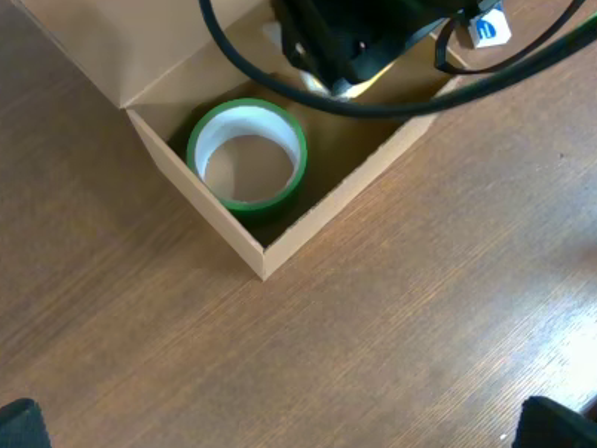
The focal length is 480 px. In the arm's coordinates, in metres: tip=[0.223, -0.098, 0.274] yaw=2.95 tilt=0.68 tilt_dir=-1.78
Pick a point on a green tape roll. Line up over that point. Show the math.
Green tape roll: at (245, 116)
Going straight down, the gripper lands at: (280, 378)
Gap right in the picture ≈ -0.032 m
Gap up in the picture ≈ 0.205 m
Picture right, in the arm's axes = (cos(yaw), sin(yaw)) = (cos(2.95), sin(2.95)) = (-0.982, 0.190)
Picture up, in the arm's axes = (-sin(yaw), cos(yaw)) = (-0.190, -0.982)
Move = gap right × picture right + gap up × picture up = -0.032 × (-0.982, 0.190) + 0.205 × (-0.190, -0.982) = (-0.008, -0.207) m
New position = tip + move = (0.223, -0.098) + (-0.008, -0.207) = (0.215, -0.305) m
Distance to move = √((-0.008)² + (-0.207)²) = 0.207 m
Lined up to begin with (within 0.02 m)? 0.207 ≥ 0.02, so no
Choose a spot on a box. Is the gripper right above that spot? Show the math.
Box: at (126, 28)
Going straight down, the gripper lands at: (280, 378)
Gap right in the picture ≈ -0.111 m
Gap up in the picture ≈ 0.235 m
Picture right, in the arm's axes = (cos(yaw), sin(yaw)) = (cos(2.95), sin(2.95)) = (-0.982, 0.190)
Picture up, in the arm's axes = (-sin(yaw), cos(yaw)) = (-0.190, -0.982)
Move = gap right × picture right + gap up × picture up = -0.111 × (-0.982, 0.190) + 0.235 × (-0.190, -0.982) = (0.064, -0.252) m
New position = tip + move = (0.223, -0.098) + (0.064, -0.252) = (0.287, -0.350) m
Distance to move = √(0.064² + (-0.252)²) = 0.260 m
Lined up (within 0.02 m)? 0.260 ≥ 0.02, so no
